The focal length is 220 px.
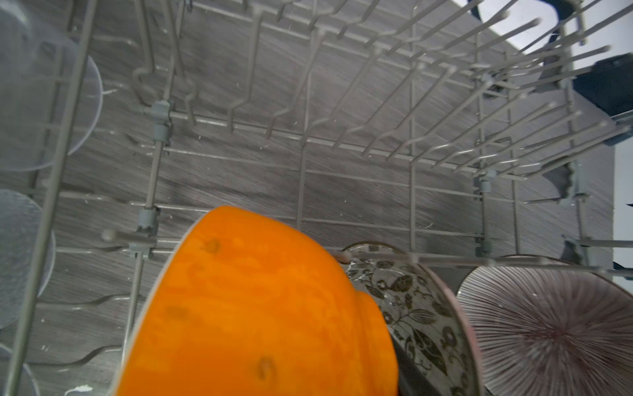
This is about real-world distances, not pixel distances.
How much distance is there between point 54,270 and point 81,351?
59mm

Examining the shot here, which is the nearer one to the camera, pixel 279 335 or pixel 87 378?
pixel 279 335

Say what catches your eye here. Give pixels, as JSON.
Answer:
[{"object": "floral bowl", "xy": [411, 301]}, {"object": "orange bowl", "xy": [261, 309]}]

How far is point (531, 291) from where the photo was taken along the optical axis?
7.02 inches

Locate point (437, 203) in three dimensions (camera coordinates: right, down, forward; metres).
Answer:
(0.150, 0.003, 0.249)

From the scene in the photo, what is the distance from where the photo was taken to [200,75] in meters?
0.202

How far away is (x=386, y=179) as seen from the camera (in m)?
0.237

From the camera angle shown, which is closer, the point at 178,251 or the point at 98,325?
the point at 178,251

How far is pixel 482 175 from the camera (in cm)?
26.1

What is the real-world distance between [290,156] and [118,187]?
14.3cm

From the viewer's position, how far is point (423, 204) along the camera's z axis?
0.244 m

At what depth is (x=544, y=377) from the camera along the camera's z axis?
0.535 ft

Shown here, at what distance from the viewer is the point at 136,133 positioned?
7.24 inches

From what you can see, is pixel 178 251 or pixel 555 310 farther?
pixel 555 310

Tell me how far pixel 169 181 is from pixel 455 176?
0.989 feet

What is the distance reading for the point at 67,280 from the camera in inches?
6.43

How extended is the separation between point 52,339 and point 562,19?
661 millimetres

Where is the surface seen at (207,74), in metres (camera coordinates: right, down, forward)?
(-0.089, -0.107, 0.204)
